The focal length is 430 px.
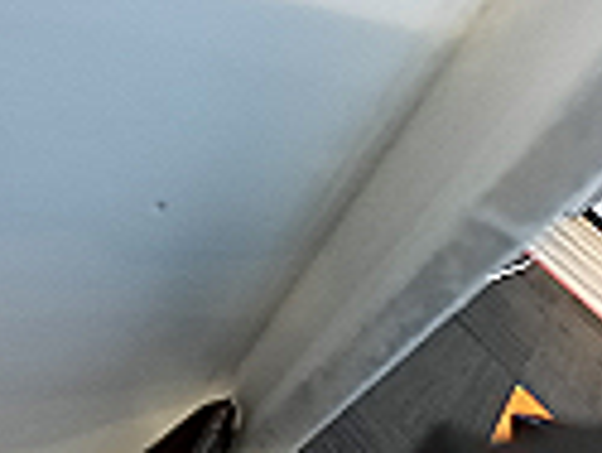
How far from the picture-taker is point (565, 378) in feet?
5.894

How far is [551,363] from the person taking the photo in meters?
1.827

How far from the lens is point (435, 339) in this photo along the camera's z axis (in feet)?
5.347

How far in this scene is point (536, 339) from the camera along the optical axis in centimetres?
190.4

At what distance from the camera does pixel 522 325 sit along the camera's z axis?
6.359ft

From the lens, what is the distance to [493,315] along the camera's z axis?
6.256ft

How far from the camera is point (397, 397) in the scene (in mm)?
1371

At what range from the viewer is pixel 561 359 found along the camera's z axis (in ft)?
6.167
